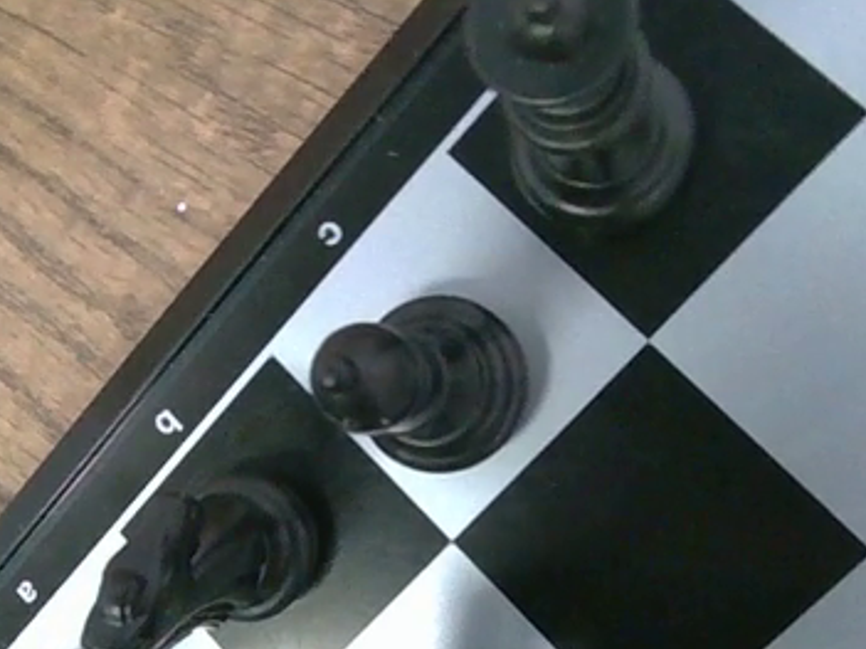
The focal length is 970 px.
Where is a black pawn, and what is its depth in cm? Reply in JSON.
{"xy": [430, 381], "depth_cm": 9.0}
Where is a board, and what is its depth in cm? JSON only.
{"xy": [832, 536], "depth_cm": 9.9}
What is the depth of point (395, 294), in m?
0.113
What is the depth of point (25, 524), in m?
0.130
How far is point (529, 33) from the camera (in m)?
0.069
